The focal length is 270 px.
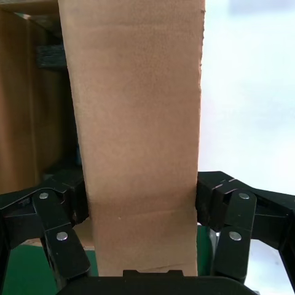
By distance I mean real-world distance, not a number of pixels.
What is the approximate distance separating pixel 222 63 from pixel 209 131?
0.444 ft

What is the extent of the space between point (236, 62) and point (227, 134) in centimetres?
14.1

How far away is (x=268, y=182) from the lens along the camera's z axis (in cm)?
59.0

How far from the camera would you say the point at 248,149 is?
577mm

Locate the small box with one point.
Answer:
(134, 110)

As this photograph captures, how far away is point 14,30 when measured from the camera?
17.39 inches

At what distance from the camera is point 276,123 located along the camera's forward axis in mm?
561

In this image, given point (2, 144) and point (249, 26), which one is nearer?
point (2, 144)

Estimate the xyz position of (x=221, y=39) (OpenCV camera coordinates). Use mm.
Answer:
(138, -205, 525)

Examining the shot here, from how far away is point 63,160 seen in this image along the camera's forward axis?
63.4 centimetres

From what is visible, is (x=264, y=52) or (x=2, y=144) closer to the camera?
(x=2, y=144)

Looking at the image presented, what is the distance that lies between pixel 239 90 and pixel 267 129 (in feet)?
0.327

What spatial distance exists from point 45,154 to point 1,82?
0.664ft

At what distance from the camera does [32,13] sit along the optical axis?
16.88 inches

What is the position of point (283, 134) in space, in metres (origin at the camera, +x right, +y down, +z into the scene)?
(0.268, -0.025, 0.565)

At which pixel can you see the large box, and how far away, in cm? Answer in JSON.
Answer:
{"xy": [12, 123], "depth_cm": 44.4}

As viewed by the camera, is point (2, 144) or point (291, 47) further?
point (291, 47)

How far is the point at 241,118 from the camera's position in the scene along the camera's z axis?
56.3 centimetres

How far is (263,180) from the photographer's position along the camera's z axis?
23.24 inches
